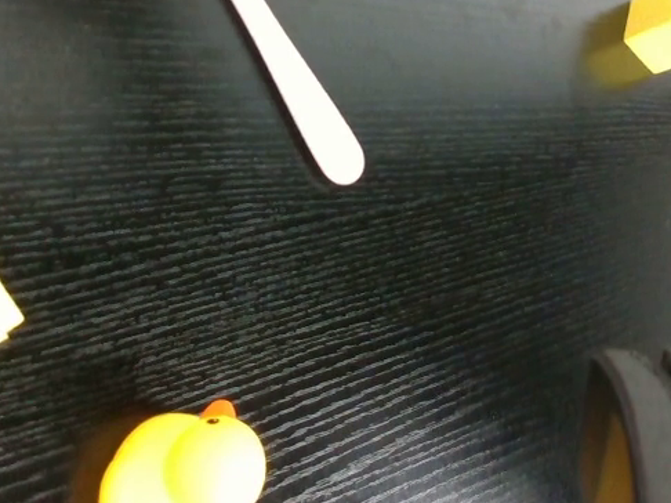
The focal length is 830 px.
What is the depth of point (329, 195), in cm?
35.9
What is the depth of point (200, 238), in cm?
31.4
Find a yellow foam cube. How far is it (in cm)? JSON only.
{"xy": [667, 35], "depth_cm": 53.5}
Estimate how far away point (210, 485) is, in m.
0.25
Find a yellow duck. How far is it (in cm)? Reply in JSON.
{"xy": [185, 467], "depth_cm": 25.3}
